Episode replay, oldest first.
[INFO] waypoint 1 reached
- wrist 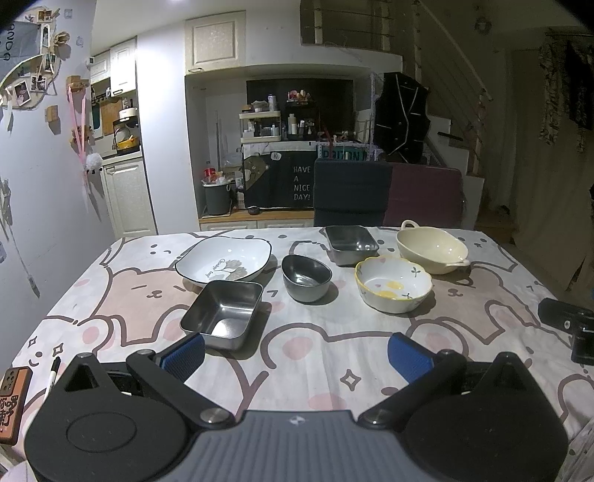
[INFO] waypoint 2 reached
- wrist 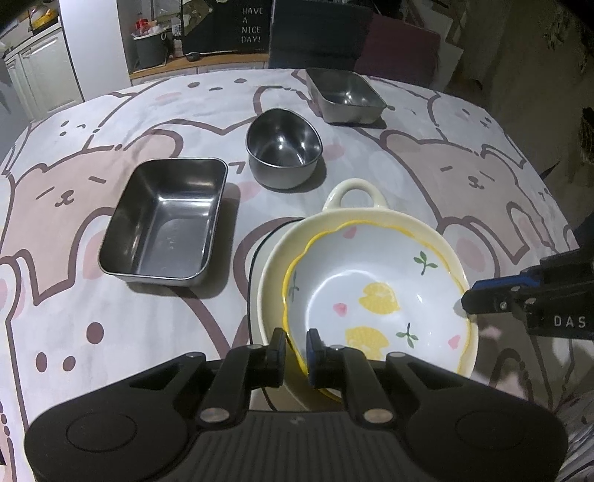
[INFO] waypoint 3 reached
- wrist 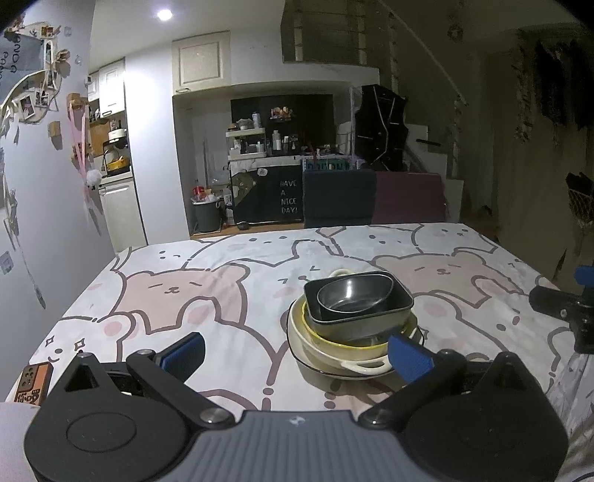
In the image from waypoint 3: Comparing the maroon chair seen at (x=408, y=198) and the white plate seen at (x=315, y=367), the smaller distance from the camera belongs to the white plate.
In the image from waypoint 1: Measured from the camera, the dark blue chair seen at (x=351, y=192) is 133.8 cm away.
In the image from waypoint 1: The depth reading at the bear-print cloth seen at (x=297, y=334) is 43.5 cm.
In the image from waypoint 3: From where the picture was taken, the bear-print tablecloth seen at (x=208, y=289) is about 57.7 cm away.
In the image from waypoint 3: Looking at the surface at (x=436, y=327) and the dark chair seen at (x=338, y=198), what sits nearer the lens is the surface at (x=436, y=327).
